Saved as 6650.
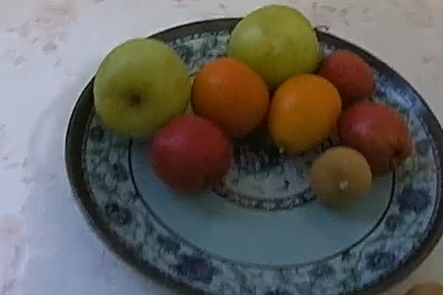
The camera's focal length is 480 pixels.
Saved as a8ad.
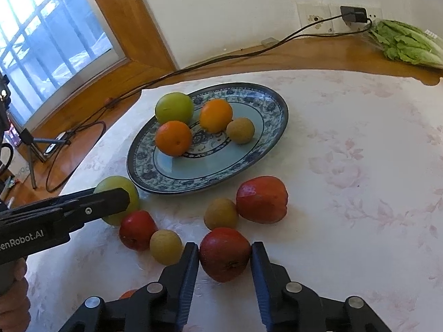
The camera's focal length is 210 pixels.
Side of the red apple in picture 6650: right.
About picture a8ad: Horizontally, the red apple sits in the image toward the left.
